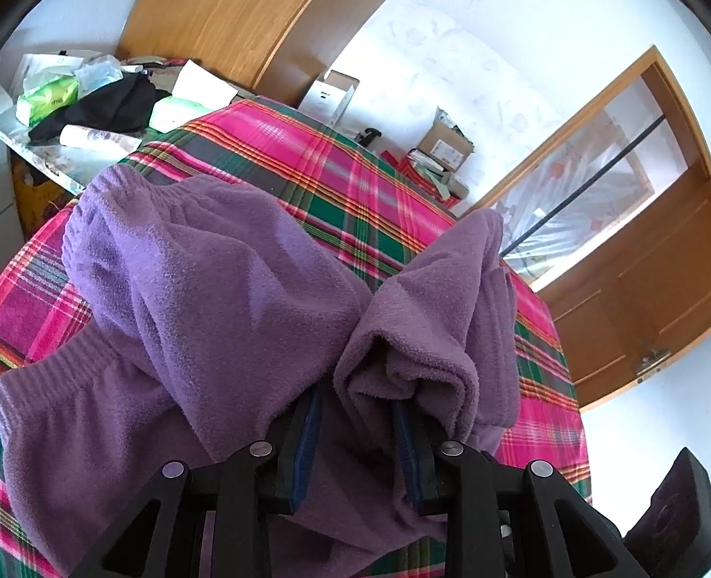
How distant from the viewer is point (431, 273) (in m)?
0.13

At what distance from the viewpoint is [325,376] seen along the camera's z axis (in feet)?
0.37

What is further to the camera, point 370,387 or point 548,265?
point 548,265

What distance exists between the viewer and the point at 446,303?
0.12 metres

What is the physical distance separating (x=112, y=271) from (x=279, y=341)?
0.08 meters

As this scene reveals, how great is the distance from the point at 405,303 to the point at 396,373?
2.9 centimetres

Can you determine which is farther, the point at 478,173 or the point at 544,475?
the point at 478,173

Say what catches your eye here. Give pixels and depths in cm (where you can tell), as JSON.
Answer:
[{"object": "cluttered table", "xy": [48, 151]}, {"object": "fleece", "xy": [226, 291], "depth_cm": 10.5}, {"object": "ribbed elastic band", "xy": [72, 364]}, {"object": "bed", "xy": [342, 175], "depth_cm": 34.6}]

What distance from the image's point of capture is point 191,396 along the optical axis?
88 millimetres

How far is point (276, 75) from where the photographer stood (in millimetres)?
781

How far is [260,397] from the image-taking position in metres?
0.10

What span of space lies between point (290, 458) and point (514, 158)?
1.44 meters

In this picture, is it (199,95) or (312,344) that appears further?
(199,95)

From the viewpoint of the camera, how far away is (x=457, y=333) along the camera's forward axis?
0.11m

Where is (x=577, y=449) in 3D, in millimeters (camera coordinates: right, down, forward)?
(368, 255, 335)

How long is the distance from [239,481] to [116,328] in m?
0.09

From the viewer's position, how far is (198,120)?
0.806 ft

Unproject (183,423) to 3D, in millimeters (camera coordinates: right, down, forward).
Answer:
(-70, 52, 97)
